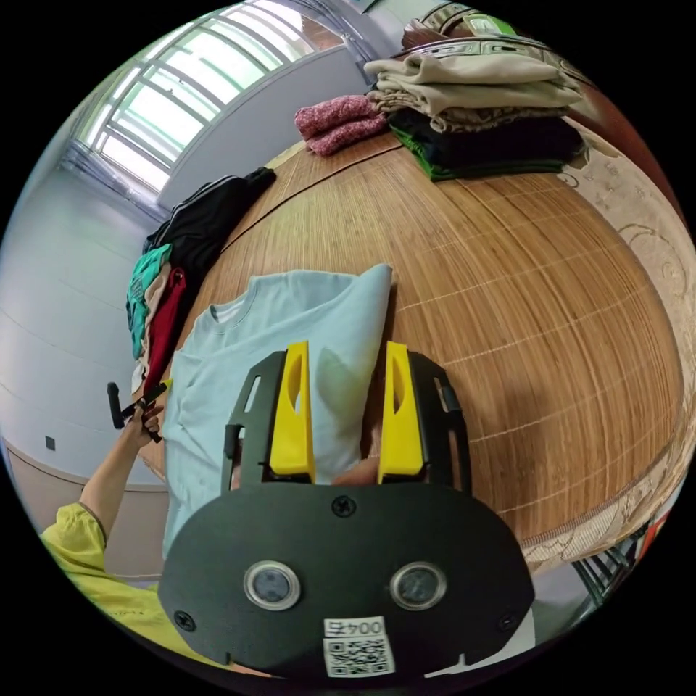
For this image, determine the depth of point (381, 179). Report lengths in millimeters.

Estimated at 404 millimeters.

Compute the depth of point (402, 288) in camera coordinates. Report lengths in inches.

Close to 11.2 inches.

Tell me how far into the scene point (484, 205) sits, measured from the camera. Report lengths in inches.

About 10.2 inches from the camera.

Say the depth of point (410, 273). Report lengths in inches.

Approximately 11.3 inches.

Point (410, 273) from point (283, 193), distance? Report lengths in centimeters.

Straight line: 75.0 centimeters.

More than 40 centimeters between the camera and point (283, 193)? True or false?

True.

